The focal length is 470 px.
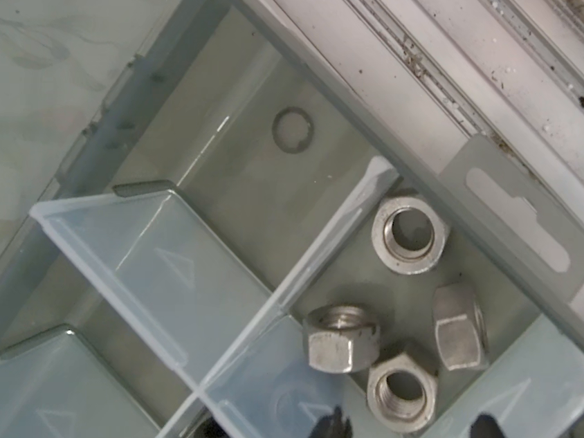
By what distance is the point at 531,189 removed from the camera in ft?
0.34

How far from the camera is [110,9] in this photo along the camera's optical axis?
7.28 inches

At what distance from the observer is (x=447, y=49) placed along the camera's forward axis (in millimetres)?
165

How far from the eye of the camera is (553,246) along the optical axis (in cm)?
10.2

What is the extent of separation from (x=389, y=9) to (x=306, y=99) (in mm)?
49

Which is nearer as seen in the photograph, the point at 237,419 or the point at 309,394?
the point at 237,419

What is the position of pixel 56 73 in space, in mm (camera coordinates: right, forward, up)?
(-87, 202, 54)

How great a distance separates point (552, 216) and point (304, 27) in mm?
123

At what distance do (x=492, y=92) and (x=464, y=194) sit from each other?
2.97 inches

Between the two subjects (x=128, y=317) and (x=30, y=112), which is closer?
(x=128, y=317)

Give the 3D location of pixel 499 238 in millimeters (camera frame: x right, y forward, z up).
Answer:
(49, 103, -4)

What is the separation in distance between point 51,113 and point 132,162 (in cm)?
6.3

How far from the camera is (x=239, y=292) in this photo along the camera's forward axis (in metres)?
0.17

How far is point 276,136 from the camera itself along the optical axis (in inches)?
6.77

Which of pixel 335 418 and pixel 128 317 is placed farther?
pixel 128 317

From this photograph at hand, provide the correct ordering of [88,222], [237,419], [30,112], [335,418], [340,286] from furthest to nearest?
1. [30,112]
2. [340,286]
3. [88,222]
4. [237,419]
5. [335,418]

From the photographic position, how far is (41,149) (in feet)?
0.70

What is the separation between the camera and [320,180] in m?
0.17

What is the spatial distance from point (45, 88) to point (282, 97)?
0.319 ft

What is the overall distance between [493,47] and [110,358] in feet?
0.65

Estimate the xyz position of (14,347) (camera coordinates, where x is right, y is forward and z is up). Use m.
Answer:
(-0.094, 0.199, -0.042)

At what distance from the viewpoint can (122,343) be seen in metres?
0.21

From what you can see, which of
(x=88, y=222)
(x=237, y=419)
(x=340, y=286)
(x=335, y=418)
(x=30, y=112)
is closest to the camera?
(x=335, y=418)
